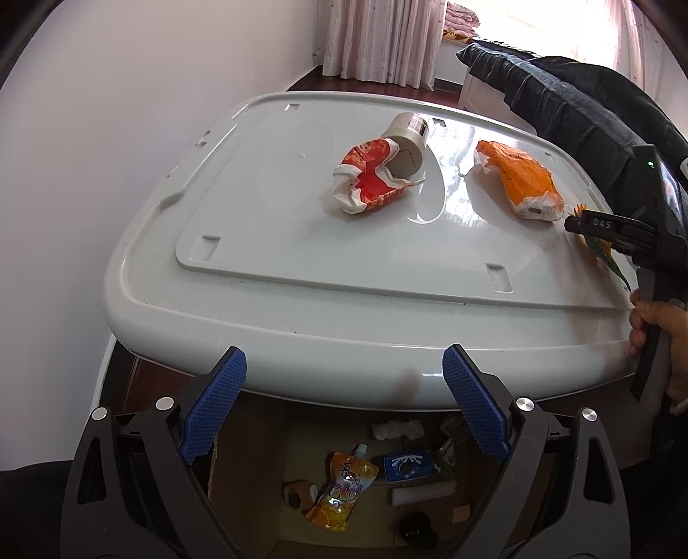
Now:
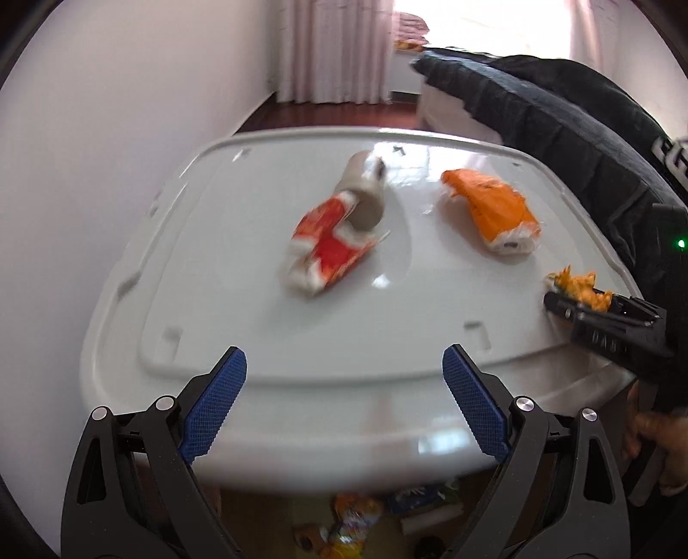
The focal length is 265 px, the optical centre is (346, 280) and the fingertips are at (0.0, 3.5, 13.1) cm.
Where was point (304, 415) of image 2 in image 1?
[330, 316]
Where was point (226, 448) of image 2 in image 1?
[246, 339]
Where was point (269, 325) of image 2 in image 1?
[308, 236]
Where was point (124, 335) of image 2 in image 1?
[160, 240]
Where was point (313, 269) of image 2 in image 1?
[355, 194]
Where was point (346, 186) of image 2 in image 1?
[391, 134]
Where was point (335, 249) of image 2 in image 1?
[376, 184]
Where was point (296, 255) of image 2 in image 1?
[342, 178]
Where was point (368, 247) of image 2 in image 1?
[406, 187]
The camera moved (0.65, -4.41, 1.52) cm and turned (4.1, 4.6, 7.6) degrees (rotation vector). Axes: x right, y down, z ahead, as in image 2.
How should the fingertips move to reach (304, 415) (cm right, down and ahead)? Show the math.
Match in image 1: (330, 316)
Lens distortion: too large to triangulate
Depth by eye ≈ 13.9 cm
Right of the camera ≈ -2.5 cm
Down from the camera ≈ 7.9 cm
From the fingertips = (right, down, depth) - fingertips = (-2.5, 7.9, 13.9) - (0.0, 3.5, 13.1) = (-2.5, 4.4, 0.8) cm
Between the fingers? no
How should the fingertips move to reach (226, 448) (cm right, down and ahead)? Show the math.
Match in image 1: (246, 339)
Lens distortion: too large to triangulate
Depth by eye ≈ 11.7 cm
Right of the camera ≈ -6.9 cm
Down from the camera ≈ 9.6 cm
From the fingertips = (right, down, depth) - fingertips = (-6.9, 9.6, 11.7) - (0.0, 3.5, 13.1) = (-6.9, 6.1, -1.4) cm
Between the fingers? no
